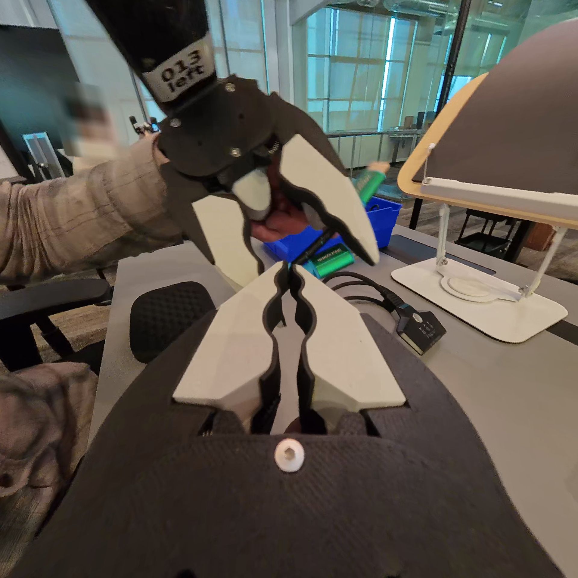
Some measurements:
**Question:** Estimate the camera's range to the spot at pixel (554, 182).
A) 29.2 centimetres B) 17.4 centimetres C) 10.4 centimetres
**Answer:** A

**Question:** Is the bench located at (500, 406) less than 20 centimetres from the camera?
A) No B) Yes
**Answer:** A

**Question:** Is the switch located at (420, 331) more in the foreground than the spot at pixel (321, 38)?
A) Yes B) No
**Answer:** A

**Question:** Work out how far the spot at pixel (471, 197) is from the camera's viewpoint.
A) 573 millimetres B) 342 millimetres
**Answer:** B

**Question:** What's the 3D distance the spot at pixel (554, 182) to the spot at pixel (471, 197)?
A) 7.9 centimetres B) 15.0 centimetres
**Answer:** A

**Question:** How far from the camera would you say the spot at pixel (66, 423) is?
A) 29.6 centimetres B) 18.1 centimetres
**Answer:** A

